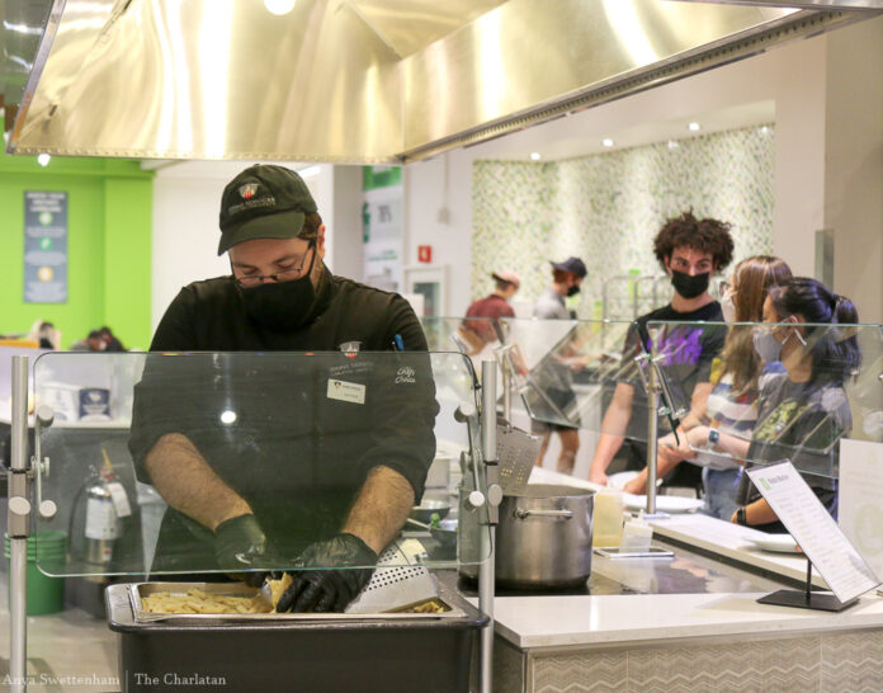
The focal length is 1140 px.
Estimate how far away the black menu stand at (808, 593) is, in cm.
224.4
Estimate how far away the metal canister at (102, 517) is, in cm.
165.4
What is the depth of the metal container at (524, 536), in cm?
229.3
